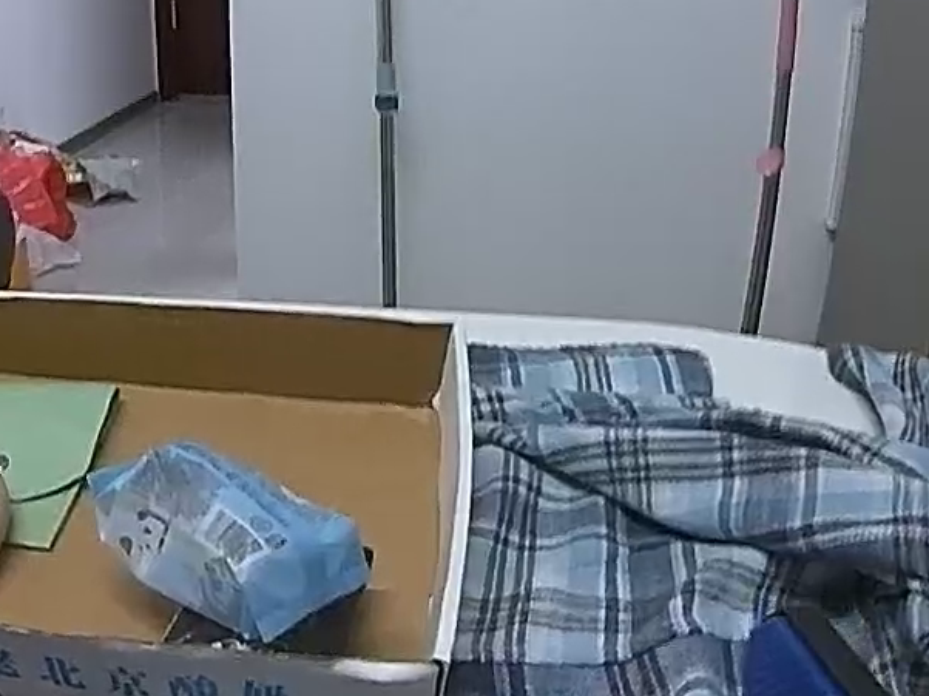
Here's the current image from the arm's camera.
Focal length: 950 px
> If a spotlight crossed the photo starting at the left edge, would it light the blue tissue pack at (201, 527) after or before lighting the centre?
Before.
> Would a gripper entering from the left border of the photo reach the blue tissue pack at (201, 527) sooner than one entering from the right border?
Yes.
